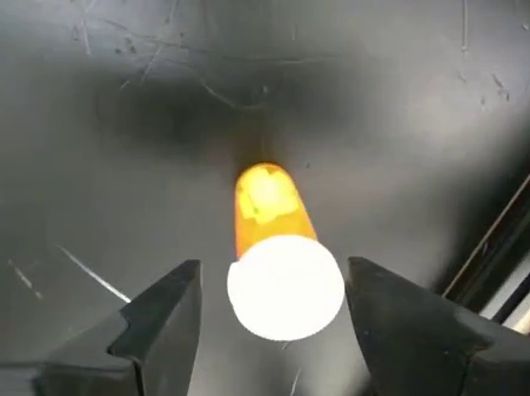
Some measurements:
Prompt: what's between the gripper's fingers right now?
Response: an orange bottle with a white top

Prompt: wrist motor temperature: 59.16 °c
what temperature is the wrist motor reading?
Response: the wrist motor is reading 59.16 °c.

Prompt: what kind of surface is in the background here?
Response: a dark, scratched surface

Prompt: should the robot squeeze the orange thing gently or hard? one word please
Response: gently

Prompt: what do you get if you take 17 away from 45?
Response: 45 minus 17 is 28.

